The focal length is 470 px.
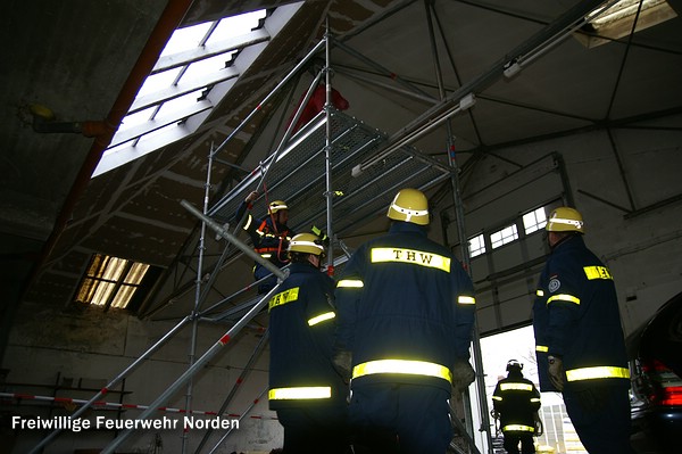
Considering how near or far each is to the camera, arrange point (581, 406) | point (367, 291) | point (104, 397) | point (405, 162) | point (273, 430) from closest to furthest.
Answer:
point (367, 291), point (581, 406), point (405, 162), point (104, 397), point (273, 430)

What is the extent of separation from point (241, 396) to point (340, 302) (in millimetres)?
10275

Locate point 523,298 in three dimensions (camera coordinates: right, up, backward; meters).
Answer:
(4.11, -1.61, -10.65)

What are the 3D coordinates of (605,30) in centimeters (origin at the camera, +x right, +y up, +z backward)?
(412, 306, -736)

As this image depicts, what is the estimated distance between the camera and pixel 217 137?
28.7 feet

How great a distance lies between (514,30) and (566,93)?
7.32 feet

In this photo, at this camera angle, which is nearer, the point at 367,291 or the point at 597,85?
the point at 367,291

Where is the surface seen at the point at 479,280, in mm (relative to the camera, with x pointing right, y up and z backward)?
(3451, -1335, -11812)

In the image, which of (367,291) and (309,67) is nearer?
(367,291)

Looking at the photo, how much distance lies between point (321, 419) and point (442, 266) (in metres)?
1.36

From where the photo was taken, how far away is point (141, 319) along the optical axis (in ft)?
36.9

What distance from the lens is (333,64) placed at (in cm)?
874

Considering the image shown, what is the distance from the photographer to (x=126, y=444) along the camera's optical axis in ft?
34.2

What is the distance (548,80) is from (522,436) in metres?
6.10

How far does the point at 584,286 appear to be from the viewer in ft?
11.8

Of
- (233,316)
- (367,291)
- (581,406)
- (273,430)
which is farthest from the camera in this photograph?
(273,430)

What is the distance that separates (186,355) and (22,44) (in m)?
10.2

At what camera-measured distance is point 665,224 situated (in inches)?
332

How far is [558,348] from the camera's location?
344cm

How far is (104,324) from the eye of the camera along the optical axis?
35.1 feet

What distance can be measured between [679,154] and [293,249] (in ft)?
26.4

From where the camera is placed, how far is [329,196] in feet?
15.6

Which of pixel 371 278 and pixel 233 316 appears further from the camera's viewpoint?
pixel 233 316
